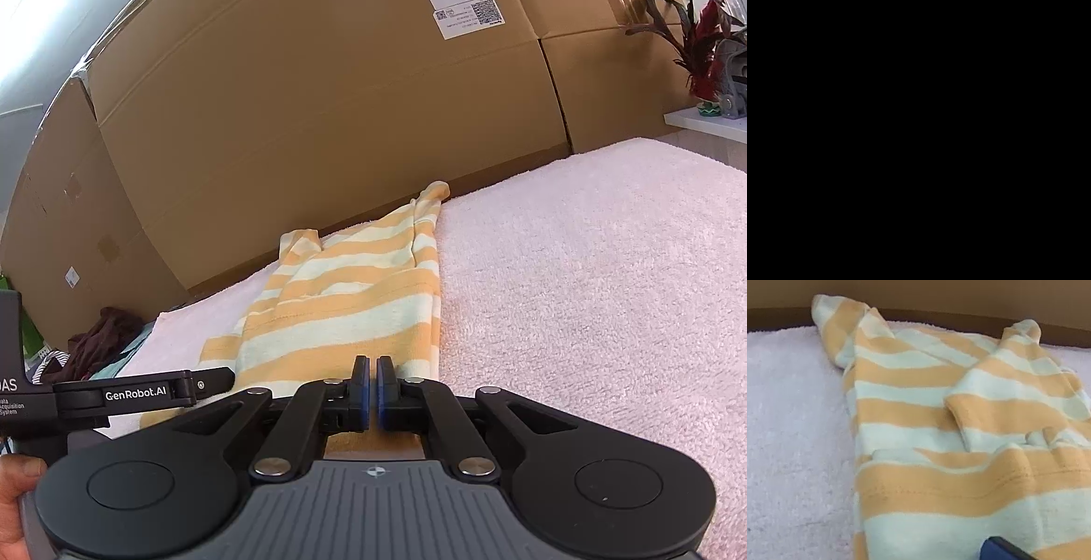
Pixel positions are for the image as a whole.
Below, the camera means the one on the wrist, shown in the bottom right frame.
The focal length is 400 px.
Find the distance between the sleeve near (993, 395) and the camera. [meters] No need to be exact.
0.25m.
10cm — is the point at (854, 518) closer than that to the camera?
No.
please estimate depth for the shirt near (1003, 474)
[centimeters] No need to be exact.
Maybe 18cm.
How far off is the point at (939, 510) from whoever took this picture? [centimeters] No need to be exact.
16cm, roughly.
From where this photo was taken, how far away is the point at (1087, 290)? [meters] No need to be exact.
About 0.42m from the camera.
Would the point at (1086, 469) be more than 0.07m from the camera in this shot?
Yes.
